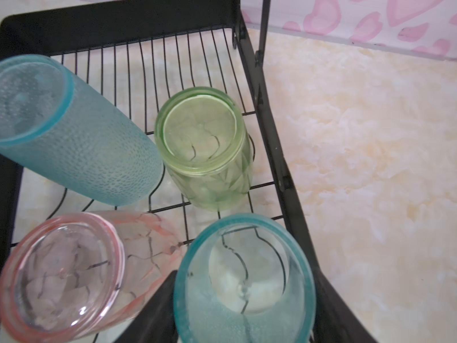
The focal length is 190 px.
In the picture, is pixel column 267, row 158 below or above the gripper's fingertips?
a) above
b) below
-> a
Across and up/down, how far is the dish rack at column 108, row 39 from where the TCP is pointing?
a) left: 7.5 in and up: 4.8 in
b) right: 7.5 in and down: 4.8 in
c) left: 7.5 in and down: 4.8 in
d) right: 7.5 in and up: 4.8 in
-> a
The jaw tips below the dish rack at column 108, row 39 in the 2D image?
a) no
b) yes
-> b
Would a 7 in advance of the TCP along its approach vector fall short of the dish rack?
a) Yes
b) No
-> a
